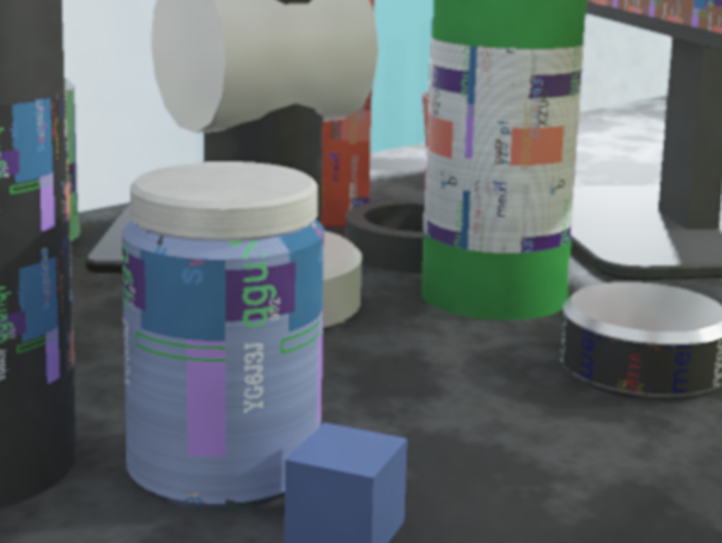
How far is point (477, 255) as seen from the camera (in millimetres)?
675

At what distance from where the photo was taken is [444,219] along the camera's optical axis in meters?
0.68

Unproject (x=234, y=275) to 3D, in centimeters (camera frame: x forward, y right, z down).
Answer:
(43.5, -4.6, 0.1)

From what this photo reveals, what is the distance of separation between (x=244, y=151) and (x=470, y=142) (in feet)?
0.41

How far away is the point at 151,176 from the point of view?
467mm

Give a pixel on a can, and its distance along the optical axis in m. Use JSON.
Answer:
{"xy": [646, 340], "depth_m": 0.566}

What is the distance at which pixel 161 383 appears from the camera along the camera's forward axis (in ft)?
1.48

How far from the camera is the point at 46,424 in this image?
47.4cm

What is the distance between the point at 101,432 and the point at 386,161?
0.60 metres

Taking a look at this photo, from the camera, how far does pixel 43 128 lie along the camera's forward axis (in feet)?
1.45

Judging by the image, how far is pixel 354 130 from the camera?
846 mm

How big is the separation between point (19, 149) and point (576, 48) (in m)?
0.34

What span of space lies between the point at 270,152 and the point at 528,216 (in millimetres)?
149

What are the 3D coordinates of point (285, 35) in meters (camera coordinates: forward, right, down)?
(0.610, -0.039, -0.122)

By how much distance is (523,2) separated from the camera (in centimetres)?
63.0

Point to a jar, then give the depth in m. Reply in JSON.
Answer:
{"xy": [221, 330], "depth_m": 0.440}
